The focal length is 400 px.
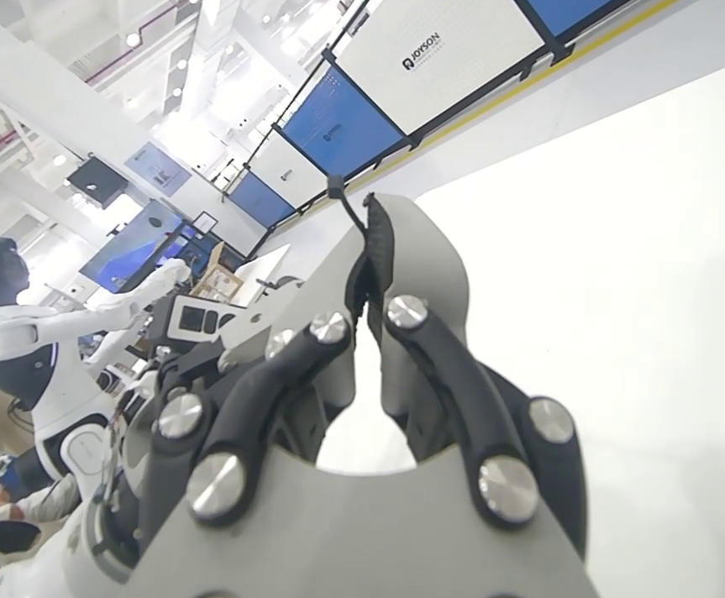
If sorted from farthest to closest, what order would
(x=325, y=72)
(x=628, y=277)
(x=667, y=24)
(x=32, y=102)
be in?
(x=32, y=102)
(x=325, y=72)
(x=667, y=24)
(x=628, y=277)

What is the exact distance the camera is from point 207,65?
654.0 cm

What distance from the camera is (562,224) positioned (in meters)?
0.367

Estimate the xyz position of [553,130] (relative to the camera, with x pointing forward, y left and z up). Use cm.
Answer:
(159.2, -88.9, 77.4)

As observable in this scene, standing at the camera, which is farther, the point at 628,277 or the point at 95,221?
the point at 95,221

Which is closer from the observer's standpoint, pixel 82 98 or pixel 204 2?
pixel 82 98

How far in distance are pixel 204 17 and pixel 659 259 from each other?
334.23 inches

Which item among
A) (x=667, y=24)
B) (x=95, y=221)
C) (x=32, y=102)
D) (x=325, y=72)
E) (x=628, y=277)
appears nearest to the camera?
(x=628, y=277)

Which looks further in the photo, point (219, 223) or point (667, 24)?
point (219, 223)

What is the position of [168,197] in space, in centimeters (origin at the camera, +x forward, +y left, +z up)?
(463.1, 238.2, 128.9)

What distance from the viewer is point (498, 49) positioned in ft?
6.834

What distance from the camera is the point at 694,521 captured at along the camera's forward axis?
20.0 cm

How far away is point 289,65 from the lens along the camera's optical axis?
6582mm

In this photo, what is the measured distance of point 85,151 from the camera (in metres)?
4.514

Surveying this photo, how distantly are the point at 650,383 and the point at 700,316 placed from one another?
0.053m

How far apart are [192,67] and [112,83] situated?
144.6 cm

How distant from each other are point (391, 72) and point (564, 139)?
2590 millimetres

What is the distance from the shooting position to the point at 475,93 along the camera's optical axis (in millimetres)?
2408

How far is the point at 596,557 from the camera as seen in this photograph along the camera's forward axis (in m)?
0.225

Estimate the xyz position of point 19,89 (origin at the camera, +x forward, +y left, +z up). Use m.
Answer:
(4.226, 4.074, 2.505)

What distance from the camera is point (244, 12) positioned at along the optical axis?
616.5 cm

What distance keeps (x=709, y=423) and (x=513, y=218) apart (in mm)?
273

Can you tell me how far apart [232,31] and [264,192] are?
177.20 inches
